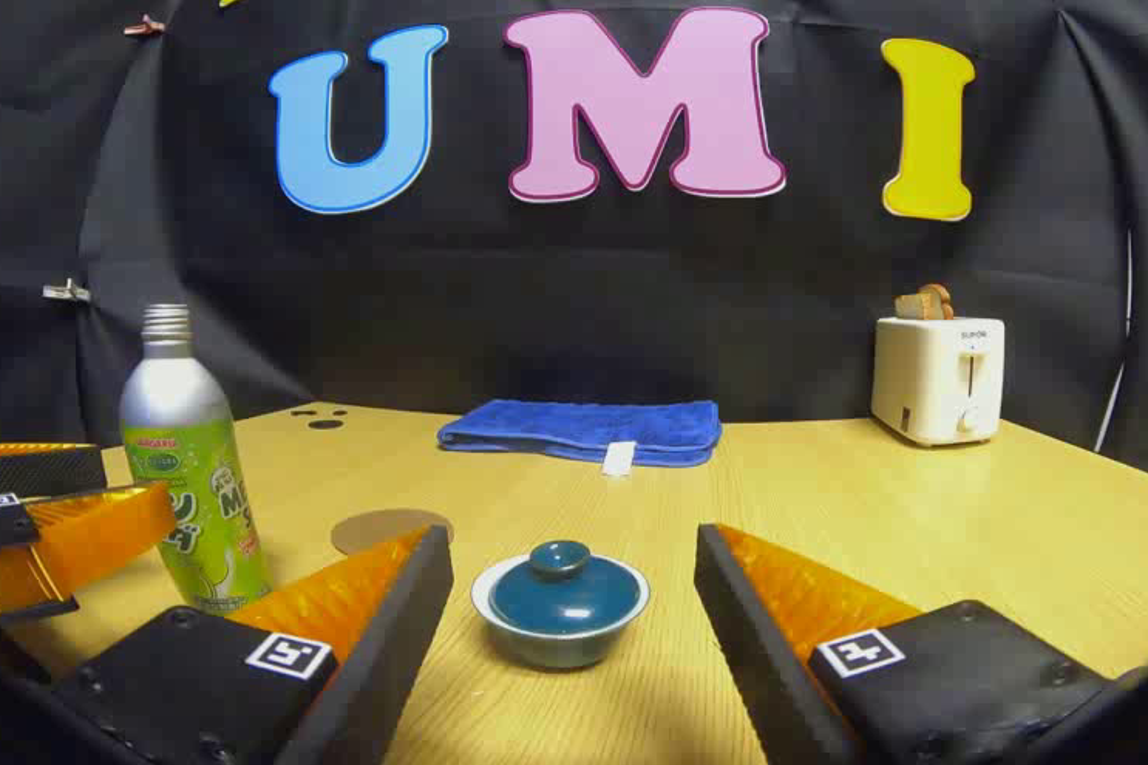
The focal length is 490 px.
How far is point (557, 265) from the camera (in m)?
0.674
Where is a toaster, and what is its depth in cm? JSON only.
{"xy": [937, 356], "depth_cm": 44.7}
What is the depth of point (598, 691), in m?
0.163
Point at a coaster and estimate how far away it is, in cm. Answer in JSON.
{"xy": [366, 529], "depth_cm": 33.1}
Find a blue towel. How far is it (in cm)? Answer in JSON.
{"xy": [512, 425], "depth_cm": 63.0}
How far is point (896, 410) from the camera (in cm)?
53.3
